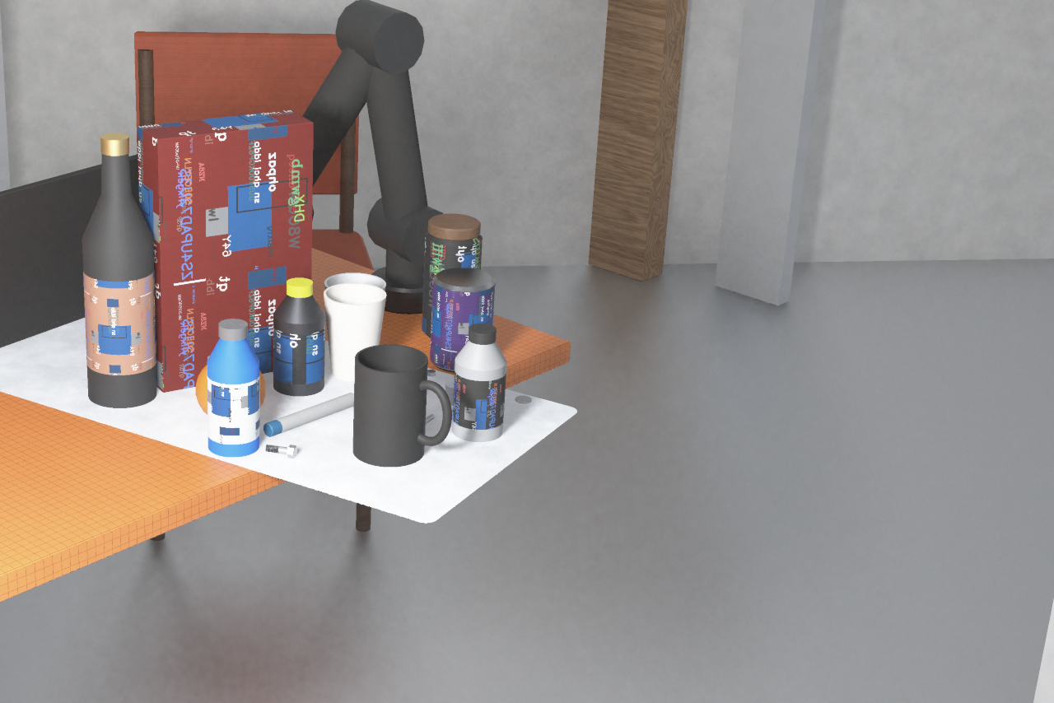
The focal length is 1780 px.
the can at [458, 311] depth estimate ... 209 cm
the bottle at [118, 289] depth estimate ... 192 cm
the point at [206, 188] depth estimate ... 196 cm
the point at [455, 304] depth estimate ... 209 cm
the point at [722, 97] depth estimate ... 468 cm
